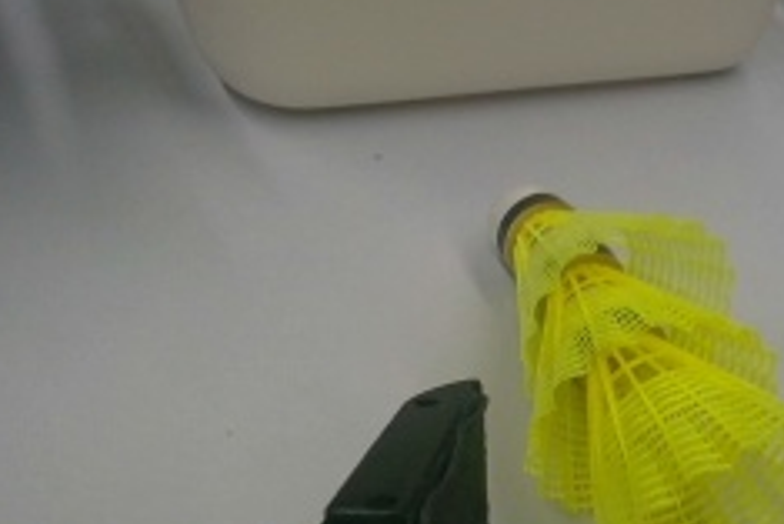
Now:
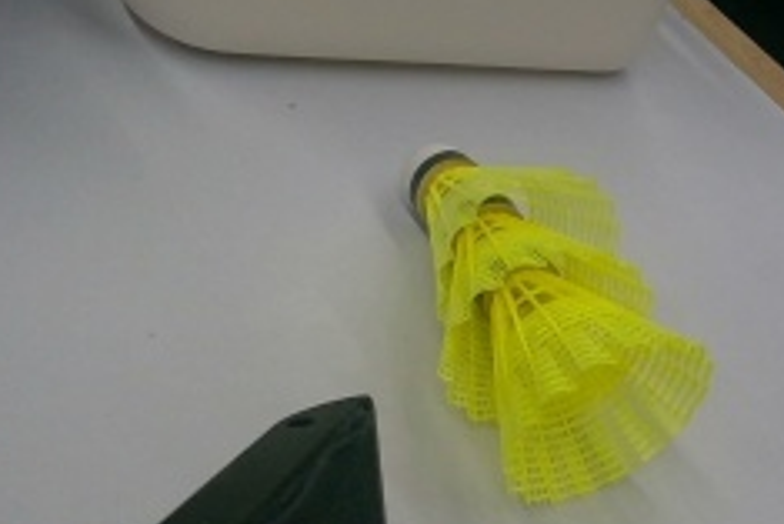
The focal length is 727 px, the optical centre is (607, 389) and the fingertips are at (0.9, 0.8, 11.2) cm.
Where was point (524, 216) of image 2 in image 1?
[623, 266]
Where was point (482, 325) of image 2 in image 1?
[576, 403]
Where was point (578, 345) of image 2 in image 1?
[683, 442]
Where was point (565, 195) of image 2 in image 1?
[669, 238]
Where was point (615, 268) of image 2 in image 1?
[729, 328]
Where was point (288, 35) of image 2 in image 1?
[370, 81]
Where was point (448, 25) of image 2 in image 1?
[536, 46]
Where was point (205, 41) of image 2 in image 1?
[291, 100]
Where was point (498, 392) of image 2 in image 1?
[595, 484]
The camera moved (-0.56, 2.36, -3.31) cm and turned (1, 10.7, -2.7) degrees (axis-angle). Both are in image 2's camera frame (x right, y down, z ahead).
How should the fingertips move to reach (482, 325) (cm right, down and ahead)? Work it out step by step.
In image 1: (576, 403)
Lens distortion: small
Without the rotation = (576, 403) rotated by (-1, -10.7, 2.7) degrees = (436, 411)
Shift in y = 411 − 325 = 86 px
Pixels from centre = 411 − 389 = 22 px
Depth = (focal length × move down − pixels from centre × move ahead) / shift = (727 × 2.36 − 22 × (-3.31)) / 86 = (1715.72 − (-72.82)) / 86 = 1788.54 / 86 = 20.8 cm
Right of the camera = (x − centre x) × depth / focal length = (482 − 607) × 20.8 / 727 = -3.6 cm
Down from the camera = (y − centre y) × depth / focal length = (325 − 389) × 20.8 / 727 = -1.8 cm
Offset = (right, down, depth) − fingertips = (-3.6, -1.8, 20.8) − (0.9, 0.8, 11.2) = (-4.5, -2.6, 9.6) cm
Between the fingers? no
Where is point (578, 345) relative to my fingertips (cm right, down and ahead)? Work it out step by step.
In image 1: (683, 442)
Lens distortion: small
Without the rotation = (683, 442) rotated by (-1, -10.7, 2.7) degrees = (544, 455)
Shift in y = 455 − 345 = 110 px
Pixels from centre = 455 − 389 = 66 px
Depth = (focal length × move down − pixels from centre × move ahead) / shift = (727 × 2.36 − 66 × (-3.31)) / 110 = (1715.72 − (-218.46)) / 110 = 1934.18 / 110 = 17.6 cm
Right of the camera = (x − centre x) × depth / focal length = (578 − 607) × 17.6 / 727 = -0.7 cm
Down from the camera = (y − centre y) × depth / focal length = (345 − 389) × 17.6 / 727 = -1.1 cm
Offset = (right, down, depth) − fingertips = (-0.7, -1.1, 17.6) − (0.9, 0.8, 11.2) = (-1.6, -1.9, 6.4) cm
Between the fingers? no
